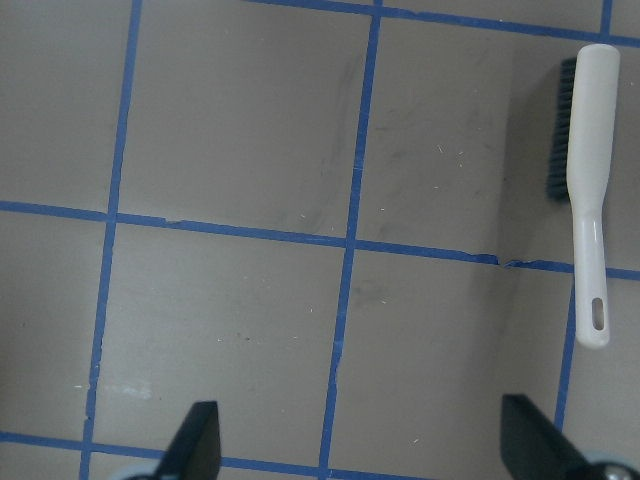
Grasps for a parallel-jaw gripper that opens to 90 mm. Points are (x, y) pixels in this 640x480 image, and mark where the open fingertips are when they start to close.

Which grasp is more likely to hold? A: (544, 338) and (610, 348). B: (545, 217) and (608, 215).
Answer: B

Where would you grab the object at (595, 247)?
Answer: [[535, 192], [614, 193]]

